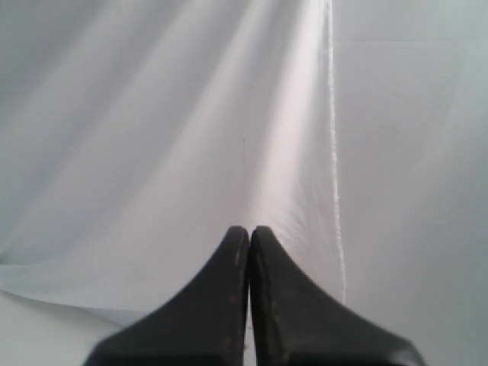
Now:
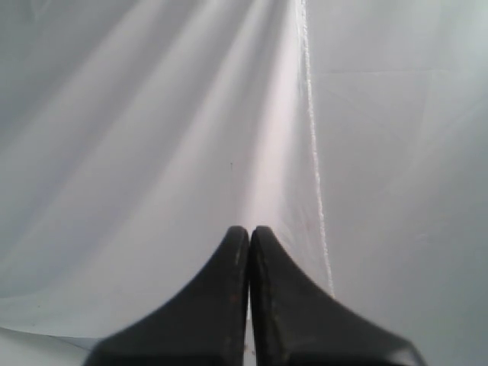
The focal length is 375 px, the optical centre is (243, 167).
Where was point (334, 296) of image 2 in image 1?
[345, 280]
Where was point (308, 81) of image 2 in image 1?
[329, 50]
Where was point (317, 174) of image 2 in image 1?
[334, 153]
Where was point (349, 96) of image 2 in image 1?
[374, 69]
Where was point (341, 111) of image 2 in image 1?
[365, 86]
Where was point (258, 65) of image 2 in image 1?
[274, 31]
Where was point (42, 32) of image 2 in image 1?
out of view
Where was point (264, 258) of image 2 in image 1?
on the gripper
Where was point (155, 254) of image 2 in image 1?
[162, 229]
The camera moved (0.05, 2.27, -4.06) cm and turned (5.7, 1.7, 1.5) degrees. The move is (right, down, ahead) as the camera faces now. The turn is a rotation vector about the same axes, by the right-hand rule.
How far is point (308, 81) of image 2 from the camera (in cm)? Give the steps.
Match in image 1: (329, 50)
Lens distortion: small
With the camera's turn undone = (329, 50) rotated by (-5.7, -1.7, -1.5) degrees = (313, 88)
Disparity in y = 88 - 81 = 7 px, too small to triangulate
Estimated depth ≈ 62.2 cm
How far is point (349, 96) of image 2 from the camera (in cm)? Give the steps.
Match in image 1: (374, 69)
Lens distortion: small
With the camera's turn undone = (374, 69) rotated by (-5.7, -1.7, -1.5) degrees = (357, 106)
Disparity in y = 106 - 96 = 10 px
Pixels from centre = 106 - 167 = -61 px
Depth = (focal length · move down - pixels from centre · move ahead) / disparity = (375 · 2.27 - (-61) · (-4.06)) / 10 = (851.25 - 247.66) / 10 = 603.59 / 10 = 60.4 cm
